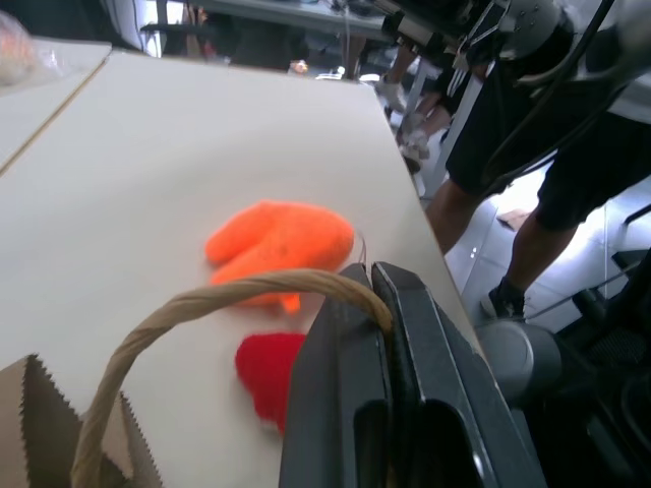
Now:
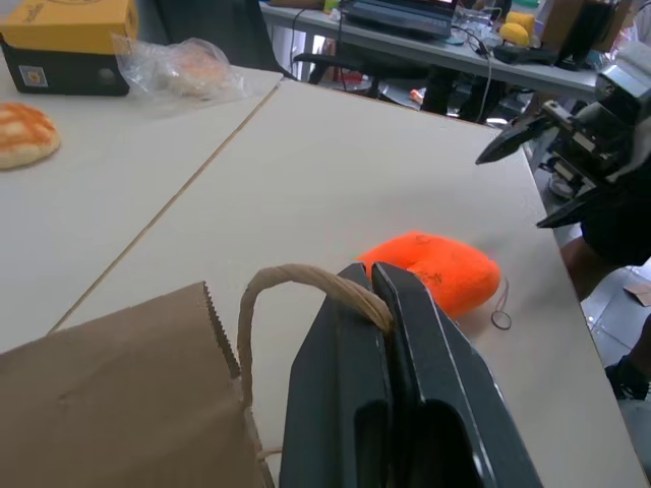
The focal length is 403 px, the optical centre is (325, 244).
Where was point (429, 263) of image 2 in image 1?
[275, 236]
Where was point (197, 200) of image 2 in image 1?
[13, 209]
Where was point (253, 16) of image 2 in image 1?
out of view
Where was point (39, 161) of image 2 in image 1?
out of view
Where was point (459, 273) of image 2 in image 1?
[307, 241]
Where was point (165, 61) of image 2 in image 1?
out of view
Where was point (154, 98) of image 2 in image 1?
out of view
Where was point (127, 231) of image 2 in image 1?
out of view
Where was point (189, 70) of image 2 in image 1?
out of view
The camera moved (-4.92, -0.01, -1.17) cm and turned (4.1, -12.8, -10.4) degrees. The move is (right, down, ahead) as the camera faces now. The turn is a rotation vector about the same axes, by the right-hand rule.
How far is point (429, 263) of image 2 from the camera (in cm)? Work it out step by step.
In image 1: (275, 236)
Lens distortion: small
Without the rotation = (275, 236) rotated by (-4.1, 12.8, 10.4) degrees = (365, 264)
Shift in x = 365 - 429 = -64 px
Pixels from centre = 365 - 325 = 40 px
Depth = (focal length · move right - pixels from centre · move ahead) / shift = (403 · (-4.92) - 40 · (-1.17)) / (-64) = (-1982.76 - (-46.8)) / (-64) = -1935.96 / (-64) = 30.2 cm
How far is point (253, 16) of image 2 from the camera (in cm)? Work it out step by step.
In image 1: out of view, so can't triangulate
Estimated depth ≈ 105.2 cm
